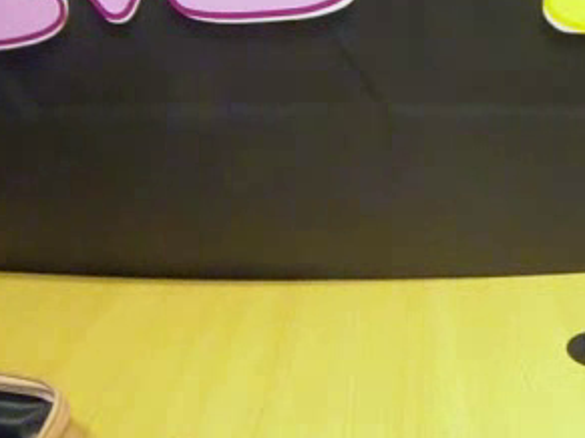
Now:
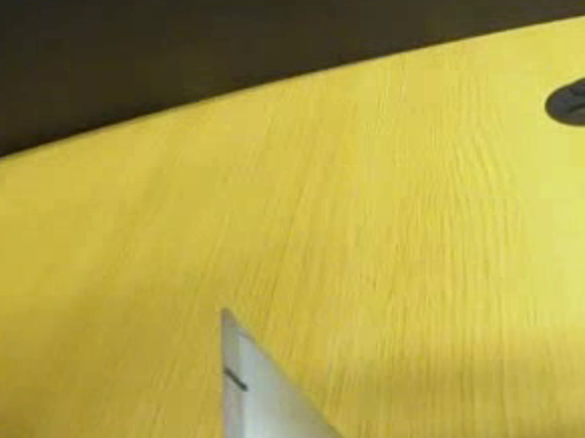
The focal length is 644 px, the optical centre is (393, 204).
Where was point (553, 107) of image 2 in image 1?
[571, 349]
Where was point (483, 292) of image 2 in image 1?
out of view
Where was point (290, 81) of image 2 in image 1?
[371, 282]
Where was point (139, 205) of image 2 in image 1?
[264, 366]
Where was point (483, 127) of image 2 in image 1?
[518, 354]
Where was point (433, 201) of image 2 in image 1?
[492, 406]
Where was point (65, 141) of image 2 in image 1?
[168, 283]
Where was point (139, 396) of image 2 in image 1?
out of view
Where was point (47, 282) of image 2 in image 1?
[193, 414]
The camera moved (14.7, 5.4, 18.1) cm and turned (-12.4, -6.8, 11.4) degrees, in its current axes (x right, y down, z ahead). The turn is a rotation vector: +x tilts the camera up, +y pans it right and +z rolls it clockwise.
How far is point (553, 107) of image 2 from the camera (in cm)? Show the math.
In image 1: (571, 349)
Lens distortion: too large to triangulate
Estimated depth: about 38.1 cm
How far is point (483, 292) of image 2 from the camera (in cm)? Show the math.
In image 1: out of view, so can't triangulate
Estimated depth: about 27.4 cm
